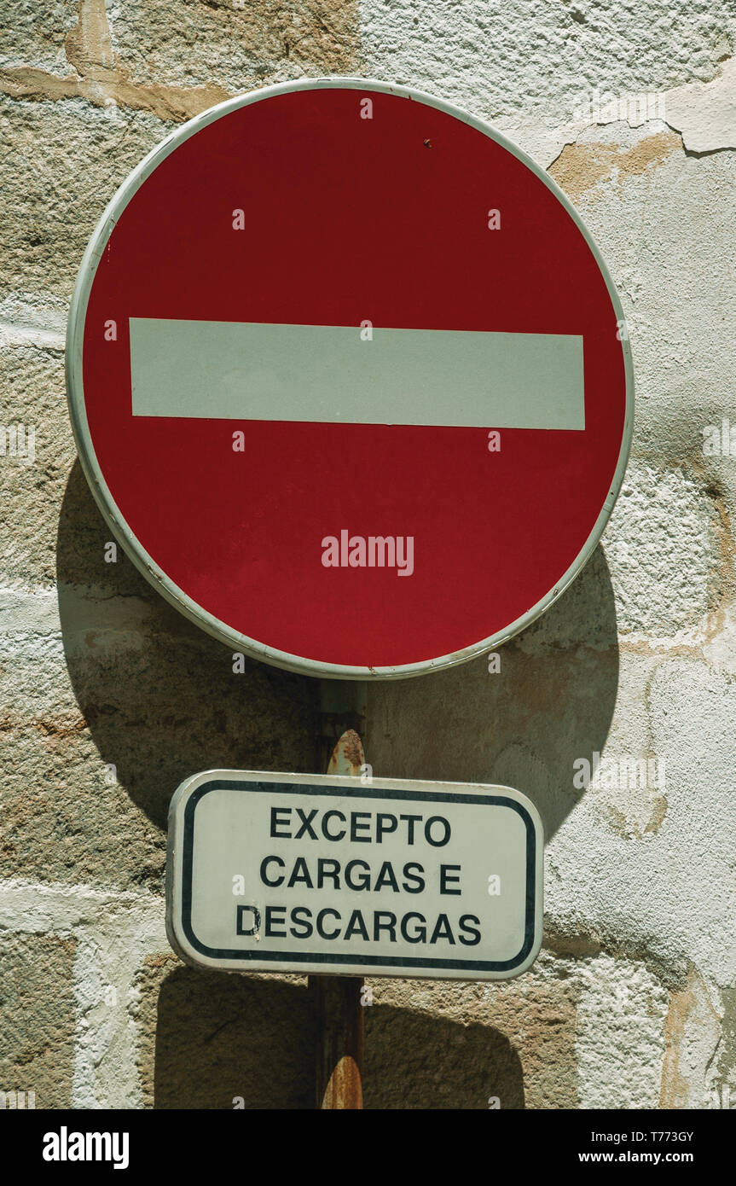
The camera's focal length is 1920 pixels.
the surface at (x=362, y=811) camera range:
1.88 metres.
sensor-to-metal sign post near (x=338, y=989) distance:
1.97 metres.
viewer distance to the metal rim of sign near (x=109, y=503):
1.90 metres.
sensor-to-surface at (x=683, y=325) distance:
2.25 metres.
